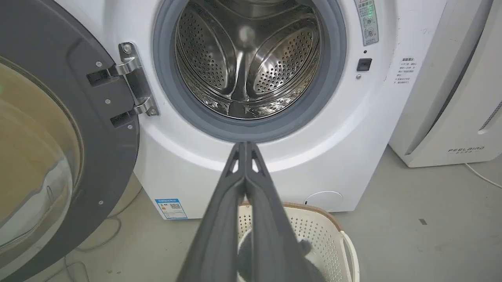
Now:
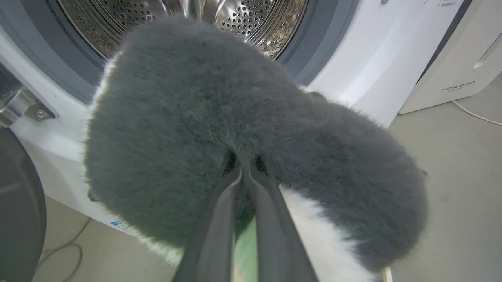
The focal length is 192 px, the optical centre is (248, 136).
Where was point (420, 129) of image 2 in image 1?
[426, 183]
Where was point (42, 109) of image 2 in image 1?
[154, 109]
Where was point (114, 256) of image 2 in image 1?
[145, 232]
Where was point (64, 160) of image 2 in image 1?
[152, 141]
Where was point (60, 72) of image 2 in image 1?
[172, 93]
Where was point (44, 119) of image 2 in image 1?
[152, 115]
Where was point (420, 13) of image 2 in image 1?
[382, 86]
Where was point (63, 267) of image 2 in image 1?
[104, 233]
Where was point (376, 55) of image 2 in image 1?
[357, 109]
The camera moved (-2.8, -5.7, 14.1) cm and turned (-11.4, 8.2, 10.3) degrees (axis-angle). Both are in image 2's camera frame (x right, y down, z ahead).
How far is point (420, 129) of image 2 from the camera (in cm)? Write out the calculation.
Same point in image 1: (426, 183)
Lens distortion: too large to triangulate
Estimated depth ≈ 64.4 cm
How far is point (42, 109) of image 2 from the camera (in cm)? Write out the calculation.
Same point in image 1: (154, 109)
Lens distortion: too large to triangulate
Estimated depth ≈ 20.6 cm
